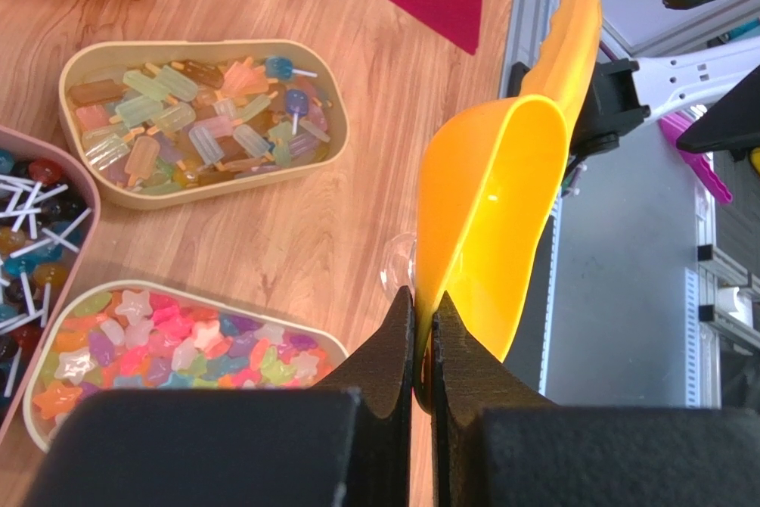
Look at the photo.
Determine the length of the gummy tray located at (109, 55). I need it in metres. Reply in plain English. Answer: Probably 0.19 meters.
